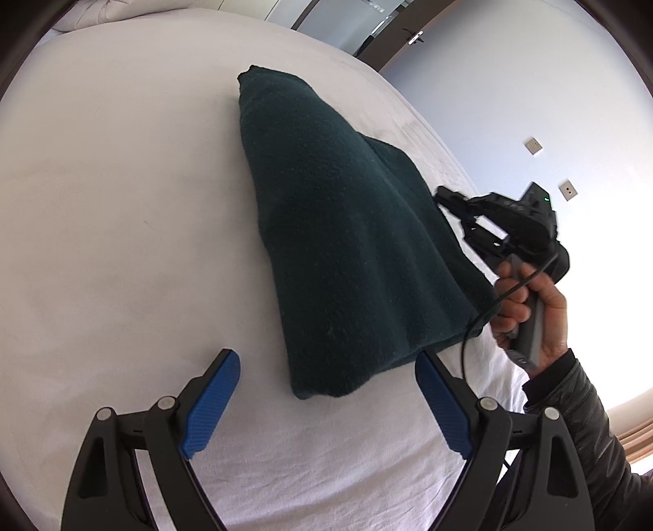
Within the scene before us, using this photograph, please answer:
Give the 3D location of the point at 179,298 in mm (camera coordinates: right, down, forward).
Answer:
(-73, 8, 110)

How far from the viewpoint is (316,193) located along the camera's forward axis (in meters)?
0.13

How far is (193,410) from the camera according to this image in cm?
6.5

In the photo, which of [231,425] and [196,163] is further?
[196,163]

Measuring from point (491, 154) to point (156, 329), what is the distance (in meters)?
1.79

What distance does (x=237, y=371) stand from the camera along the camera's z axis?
10.7 centimetres

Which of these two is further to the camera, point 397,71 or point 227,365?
point 397,71

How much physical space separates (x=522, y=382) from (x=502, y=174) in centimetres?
143.3

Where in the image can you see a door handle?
(416, 39)

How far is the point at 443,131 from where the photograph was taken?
1.43 metres

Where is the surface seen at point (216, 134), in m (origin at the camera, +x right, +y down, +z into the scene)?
(-0.093, -0.125, 0.171)

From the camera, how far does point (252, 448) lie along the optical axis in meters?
0.10

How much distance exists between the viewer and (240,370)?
112mm

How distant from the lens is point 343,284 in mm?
120

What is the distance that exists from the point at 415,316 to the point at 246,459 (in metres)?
0.13

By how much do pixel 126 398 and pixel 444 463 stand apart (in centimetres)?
21.6

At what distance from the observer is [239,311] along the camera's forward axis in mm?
126

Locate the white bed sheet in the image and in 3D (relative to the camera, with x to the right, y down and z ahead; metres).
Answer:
(122, 225), at (-0.115, -0.032, 0.104)

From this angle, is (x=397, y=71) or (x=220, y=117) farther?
(x=397, y=71)

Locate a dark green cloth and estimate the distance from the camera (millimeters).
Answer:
(347, 244), 126 millimeters
